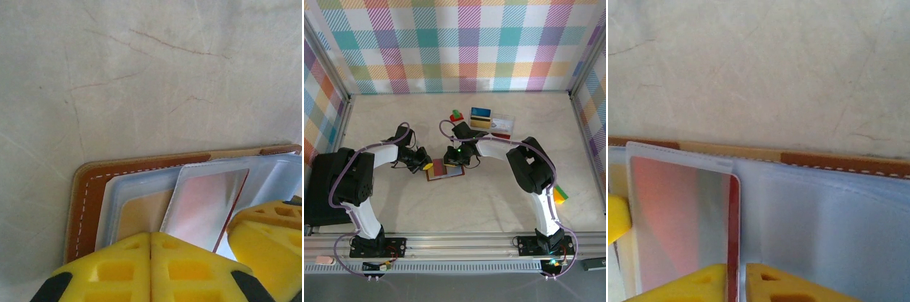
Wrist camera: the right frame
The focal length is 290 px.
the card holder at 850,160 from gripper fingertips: 5.2 cm
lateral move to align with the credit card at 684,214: 2.1 cm left
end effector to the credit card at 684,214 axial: 2.8 cm
